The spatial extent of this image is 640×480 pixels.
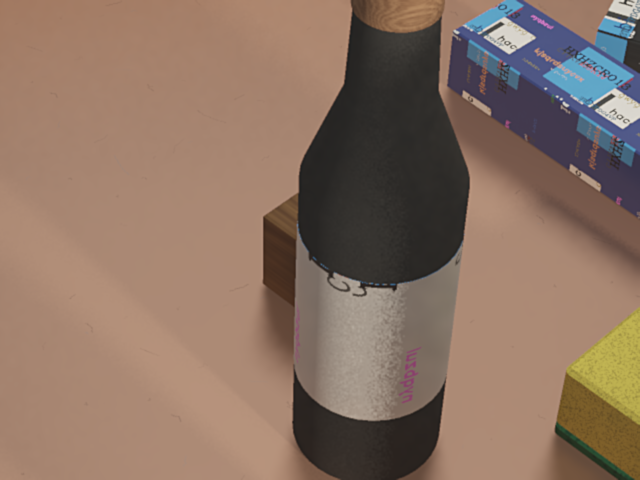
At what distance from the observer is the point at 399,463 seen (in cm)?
67.6

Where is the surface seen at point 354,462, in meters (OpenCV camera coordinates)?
(0.013, 0.087, 0.672)

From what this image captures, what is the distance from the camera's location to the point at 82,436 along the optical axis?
0.694 m

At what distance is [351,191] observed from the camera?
0.579m

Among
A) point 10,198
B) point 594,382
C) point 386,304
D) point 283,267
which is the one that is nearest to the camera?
point 386,304

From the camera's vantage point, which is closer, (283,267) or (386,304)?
(386,304)

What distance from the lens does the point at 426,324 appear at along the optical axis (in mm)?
622

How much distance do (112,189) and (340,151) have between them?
0.241 metres

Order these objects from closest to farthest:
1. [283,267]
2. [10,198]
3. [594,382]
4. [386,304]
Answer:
[386,304]
[594,382]
[283,267]
[10,198]

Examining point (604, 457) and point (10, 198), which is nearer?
point (604, 457)

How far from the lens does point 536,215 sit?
0.791 m

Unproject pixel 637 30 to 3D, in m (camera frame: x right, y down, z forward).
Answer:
(0.156, -0.103, 0.847)

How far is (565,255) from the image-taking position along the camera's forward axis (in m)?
0.773

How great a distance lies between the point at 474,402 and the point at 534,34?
0.670 feet

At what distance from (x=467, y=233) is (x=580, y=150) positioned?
68 mm

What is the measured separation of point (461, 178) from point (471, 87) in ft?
0.824

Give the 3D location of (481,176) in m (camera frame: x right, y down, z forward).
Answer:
(0.075, -0.030, 0.808)

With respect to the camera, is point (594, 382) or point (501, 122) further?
point (501, 122)

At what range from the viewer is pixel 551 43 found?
0.821 meters

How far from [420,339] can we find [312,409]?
6.2 centimetres

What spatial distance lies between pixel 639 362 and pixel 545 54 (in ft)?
0.640

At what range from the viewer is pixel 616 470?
683 millimetres

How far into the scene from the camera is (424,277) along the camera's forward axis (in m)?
0.602
